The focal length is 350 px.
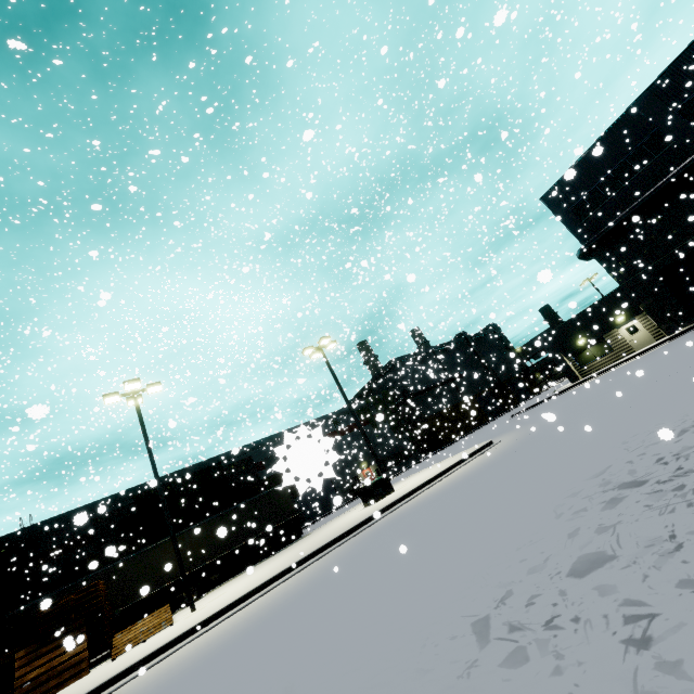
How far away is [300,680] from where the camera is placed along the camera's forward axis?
3879mm

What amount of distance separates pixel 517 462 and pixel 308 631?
7.21 m

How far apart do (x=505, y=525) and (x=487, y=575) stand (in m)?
1.56

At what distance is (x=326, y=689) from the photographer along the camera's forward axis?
3.41 metres

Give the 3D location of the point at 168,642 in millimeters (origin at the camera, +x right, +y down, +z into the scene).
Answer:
(-4896, 8110, 9523)

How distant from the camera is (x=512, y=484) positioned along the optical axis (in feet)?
25.2

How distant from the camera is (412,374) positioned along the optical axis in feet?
191

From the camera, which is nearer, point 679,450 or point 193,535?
point 679,450

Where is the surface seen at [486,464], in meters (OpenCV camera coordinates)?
(5.12, 4.32, 12.75)

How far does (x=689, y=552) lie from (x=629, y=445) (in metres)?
4.05

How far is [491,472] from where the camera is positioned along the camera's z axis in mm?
10547

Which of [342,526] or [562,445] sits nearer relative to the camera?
[562,445]

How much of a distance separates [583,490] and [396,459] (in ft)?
149

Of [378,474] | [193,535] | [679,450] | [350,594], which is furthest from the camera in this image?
[378,474]

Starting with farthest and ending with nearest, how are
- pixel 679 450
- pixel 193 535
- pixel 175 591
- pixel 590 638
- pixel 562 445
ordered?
pixel 193 535 → pixel 175 591 → pixel 562 445 → pixel 679 450 → pixel 590 638

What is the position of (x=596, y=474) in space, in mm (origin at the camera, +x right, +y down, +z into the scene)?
(3883, 1979, 5391)

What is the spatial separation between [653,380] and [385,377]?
4769cm

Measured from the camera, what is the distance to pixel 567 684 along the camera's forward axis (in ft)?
6.70

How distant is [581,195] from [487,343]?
4556 cm

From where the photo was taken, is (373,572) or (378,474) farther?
(378,474)

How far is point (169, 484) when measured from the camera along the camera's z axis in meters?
26.5

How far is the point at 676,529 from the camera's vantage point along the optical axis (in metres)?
2.95

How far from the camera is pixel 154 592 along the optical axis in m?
17.4
